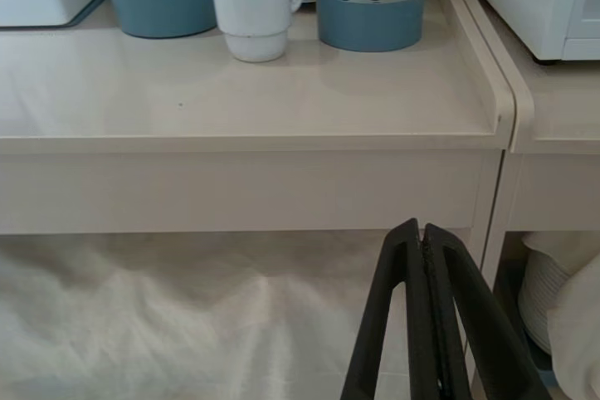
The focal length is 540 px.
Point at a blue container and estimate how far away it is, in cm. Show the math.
Position in the image: (368, 2)
Endpoints: (317, 12), (422, 12)
Apparent span = 422 - 317 = 105 px
True span ≈ 11.0 cm
Distance = focal length * true span / apparent span = 540 * 11.0 / 105 = 56.6 cm
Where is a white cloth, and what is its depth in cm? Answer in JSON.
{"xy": [143, 347], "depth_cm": 73.8}
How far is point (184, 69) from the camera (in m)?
0.532
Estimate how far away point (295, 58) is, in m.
0.553
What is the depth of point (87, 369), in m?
0.753
